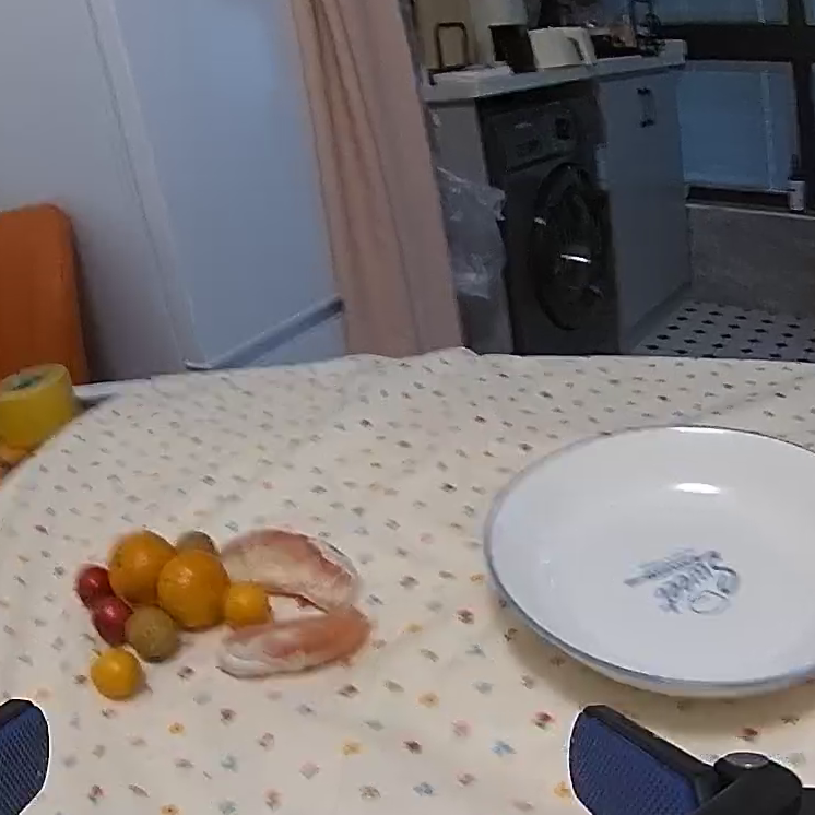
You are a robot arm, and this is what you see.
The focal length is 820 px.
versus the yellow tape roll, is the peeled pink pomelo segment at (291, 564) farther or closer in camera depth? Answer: closer
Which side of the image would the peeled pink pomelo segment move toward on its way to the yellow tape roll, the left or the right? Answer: left
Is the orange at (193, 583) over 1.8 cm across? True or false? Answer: true
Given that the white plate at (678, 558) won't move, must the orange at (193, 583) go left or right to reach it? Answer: right
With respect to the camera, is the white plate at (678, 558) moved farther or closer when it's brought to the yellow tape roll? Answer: farther
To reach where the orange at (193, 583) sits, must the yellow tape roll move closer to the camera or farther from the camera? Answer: closer
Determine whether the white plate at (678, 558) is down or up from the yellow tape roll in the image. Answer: down
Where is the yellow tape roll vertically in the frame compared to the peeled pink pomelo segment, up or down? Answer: up
